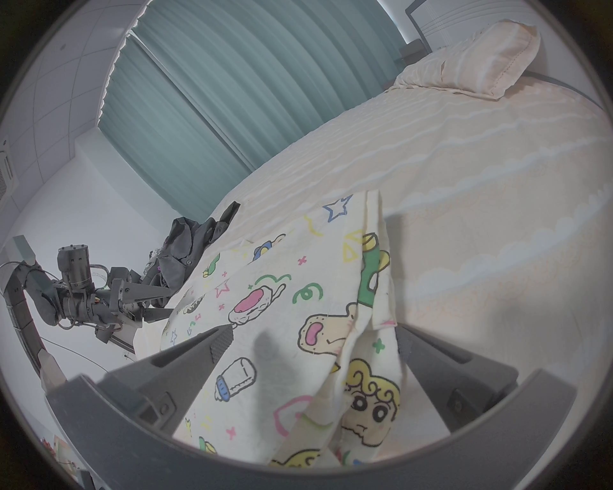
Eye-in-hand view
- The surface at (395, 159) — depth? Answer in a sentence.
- From the viewpoint of this photo, the surface at (395, 159) is 7 in away.
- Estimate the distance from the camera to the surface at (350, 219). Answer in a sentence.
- The distance between the camera and the surface at (350, 219) comes out to 4 in.
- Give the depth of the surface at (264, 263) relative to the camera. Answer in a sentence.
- The camera is separated from the surface at (264, 263) by 6 in.
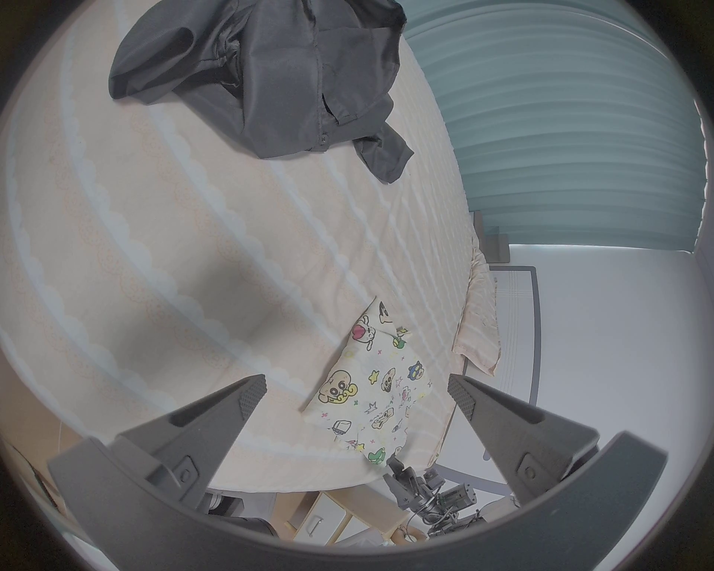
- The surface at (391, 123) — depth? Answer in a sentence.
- From the viewpoint of this photo, the surface at (391, 123) is 13 in away.
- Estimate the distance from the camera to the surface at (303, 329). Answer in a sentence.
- The distance between the camera and the surface at (303, 329) comes out to 8 in.
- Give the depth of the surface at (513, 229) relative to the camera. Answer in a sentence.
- The camera is separated from the surface at (513, 229) by 53 in.
